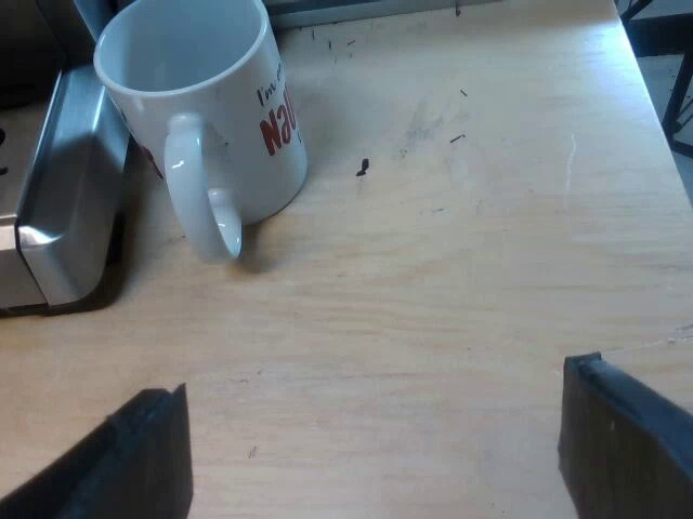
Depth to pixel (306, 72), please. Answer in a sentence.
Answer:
I'd estimate 422 mm.
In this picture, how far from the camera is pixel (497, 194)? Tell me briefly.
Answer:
About 348 mm from the camera.
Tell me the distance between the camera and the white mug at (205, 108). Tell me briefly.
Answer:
About 286 mm from the camera.
